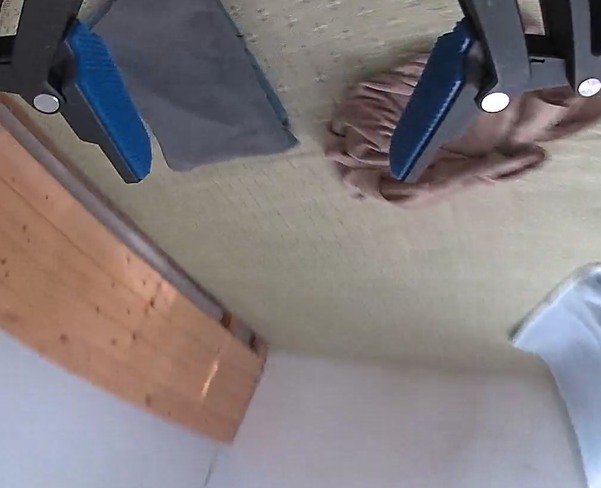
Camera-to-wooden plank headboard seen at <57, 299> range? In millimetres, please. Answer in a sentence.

The depth is 776 mm.

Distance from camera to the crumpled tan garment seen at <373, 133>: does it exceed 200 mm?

yes

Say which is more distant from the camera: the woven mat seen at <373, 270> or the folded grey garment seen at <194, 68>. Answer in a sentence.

I think the woven mat.

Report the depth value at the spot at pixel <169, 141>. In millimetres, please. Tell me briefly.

588 mm or so.

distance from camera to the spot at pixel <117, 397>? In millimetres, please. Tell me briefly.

Maybe 951 mm.

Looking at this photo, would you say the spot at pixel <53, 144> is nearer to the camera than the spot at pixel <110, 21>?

no

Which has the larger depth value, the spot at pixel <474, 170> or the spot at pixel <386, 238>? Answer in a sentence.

The spot at pixel <386, 238> is further.

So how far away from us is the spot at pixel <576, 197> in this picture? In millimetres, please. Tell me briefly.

Close to 468 mm.

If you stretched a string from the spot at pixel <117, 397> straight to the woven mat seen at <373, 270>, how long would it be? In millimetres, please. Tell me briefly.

Around 845 mm, point to point.

